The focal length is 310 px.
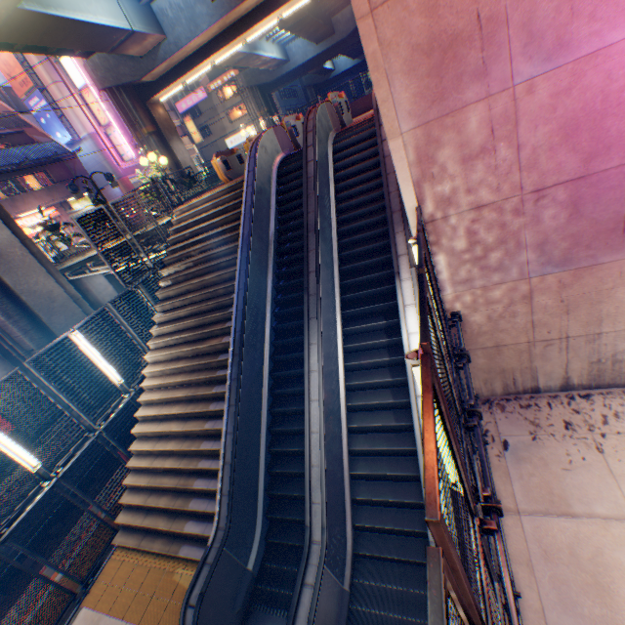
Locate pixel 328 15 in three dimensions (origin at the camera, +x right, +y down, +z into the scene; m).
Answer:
(1.60, -29.60, 31.11)

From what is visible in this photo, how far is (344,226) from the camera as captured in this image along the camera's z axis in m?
8.43

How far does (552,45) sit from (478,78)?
828mm

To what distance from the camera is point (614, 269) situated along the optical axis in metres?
5.12

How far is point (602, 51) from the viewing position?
380 cm

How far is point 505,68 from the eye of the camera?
410 centimetres

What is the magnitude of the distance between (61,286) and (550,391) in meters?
18.4

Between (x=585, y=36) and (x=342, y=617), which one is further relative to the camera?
(x=342, y=617)

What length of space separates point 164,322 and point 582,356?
426 inches

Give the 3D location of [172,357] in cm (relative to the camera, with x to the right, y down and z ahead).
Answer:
(-418, 135, 932)

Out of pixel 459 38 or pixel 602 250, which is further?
pixel 602 250

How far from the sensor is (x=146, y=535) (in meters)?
7.63

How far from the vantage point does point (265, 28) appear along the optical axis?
1773 centimetres

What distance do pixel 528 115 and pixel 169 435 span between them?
9977 millimetres

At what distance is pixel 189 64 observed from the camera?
1888 centimetres

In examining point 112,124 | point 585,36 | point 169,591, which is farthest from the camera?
point 112,124

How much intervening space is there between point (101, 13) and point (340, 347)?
1829 centimetres

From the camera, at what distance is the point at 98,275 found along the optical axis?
17609mm

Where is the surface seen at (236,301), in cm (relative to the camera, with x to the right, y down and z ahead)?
(-187, -28, 774)

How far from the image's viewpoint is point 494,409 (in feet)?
23.0

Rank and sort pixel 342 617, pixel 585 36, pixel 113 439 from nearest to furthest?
pixel 585 36 < pixel 342 617 < pixel 113 439

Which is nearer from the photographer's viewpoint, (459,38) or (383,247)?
(459,38)

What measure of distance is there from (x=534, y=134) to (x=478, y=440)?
431 cm
